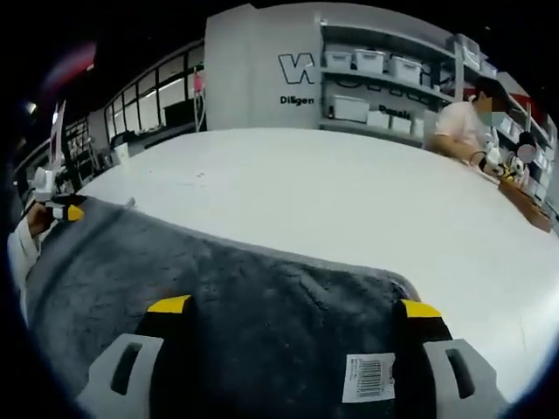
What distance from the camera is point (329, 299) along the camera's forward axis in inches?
4.60

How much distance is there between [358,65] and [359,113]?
1.864ft

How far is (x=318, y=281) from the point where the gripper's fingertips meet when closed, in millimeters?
13

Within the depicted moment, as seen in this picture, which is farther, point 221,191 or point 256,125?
point 256,125

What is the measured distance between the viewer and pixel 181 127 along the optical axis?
2063mm

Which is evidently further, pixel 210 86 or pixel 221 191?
pixel 210 86

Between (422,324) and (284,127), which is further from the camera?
(284,127)

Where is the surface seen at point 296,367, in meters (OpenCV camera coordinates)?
(0.004, 0.085, 0.078)

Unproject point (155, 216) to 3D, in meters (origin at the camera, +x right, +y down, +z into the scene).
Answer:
(-0.186, 0.000, 0.207)

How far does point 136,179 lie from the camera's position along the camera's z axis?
33.9 centimetres

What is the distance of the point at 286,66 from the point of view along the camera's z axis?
6.008ft

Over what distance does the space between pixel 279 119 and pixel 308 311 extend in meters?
2.566

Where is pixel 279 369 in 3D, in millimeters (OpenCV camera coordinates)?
(-6, 86, 77)

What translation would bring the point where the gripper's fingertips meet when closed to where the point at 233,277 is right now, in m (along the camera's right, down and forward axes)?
(-0.054, -0.008, 0.005)

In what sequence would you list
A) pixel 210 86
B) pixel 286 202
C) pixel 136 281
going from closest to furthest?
pixel 136 281
pixel 286 202
pixel 210 86

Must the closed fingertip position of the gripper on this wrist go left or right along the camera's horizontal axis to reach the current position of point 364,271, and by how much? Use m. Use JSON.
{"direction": "right", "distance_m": 0.052}

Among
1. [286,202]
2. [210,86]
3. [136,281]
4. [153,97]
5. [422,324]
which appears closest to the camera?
[422,324]

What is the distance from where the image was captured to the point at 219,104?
2.198 m

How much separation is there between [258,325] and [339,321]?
0.052 meters

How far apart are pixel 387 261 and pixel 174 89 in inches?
177.98

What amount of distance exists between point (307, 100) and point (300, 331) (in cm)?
251.2

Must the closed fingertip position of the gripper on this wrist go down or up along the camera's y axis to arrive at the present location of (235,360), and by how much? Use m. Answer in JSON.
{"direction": "down", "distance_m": 0.029}

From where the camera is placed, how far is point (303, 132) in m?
0.691

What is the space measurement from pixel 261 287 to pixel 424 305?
0.115 metres

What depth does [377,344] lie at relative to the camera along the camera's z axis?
84 mm

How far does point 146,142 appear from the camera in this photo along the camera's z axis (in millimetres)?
1592

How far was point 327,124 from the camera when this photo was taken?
1728mm
